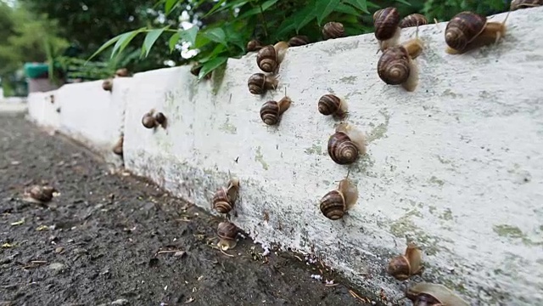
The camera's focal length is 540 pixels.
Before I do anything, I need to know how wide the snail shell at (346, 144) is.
3.3 cm.
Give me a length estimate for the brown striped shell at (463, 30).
3.1 cm.
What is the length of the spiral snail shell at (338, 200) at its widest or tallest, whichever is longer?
3.7 cm.
